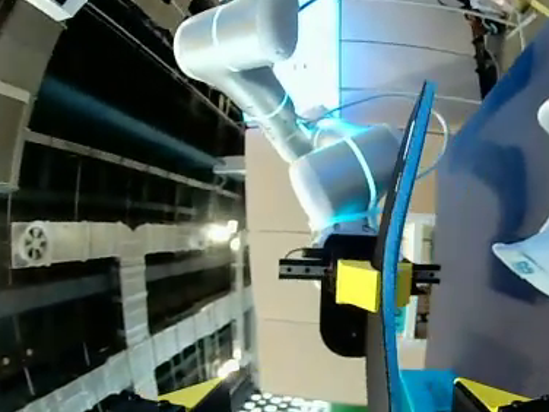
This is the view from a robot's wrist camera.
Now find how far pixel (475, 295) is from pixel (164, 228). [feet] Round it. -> 19 feet.
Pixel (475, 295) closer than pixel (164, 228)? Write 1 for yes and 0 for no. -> 1
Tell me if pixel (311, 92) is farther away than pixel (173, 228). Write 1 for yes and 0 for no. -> 0
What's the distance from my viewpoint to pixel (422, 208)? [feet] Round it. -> 7 feet.
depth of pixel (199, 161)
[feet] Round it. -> 21 feet.
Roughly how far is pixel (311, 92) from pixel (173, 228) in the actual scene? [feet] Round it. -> 16 feet.
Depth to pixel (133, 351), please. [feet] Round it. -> 16 feet.
